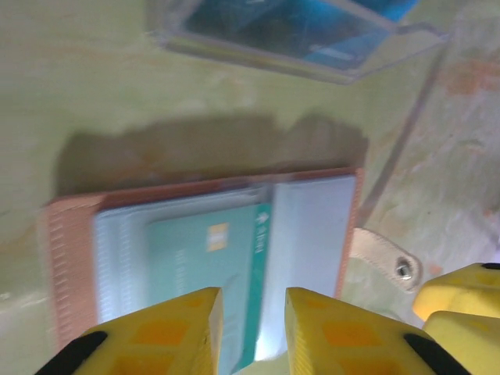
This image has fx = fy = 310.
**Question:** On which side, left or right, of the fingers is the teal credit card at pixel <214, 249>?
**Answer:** Left.

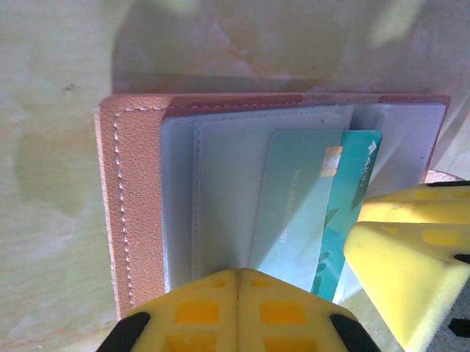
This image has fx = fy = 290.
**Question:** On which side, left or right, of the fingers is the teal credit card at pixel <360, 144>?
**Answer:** Right.

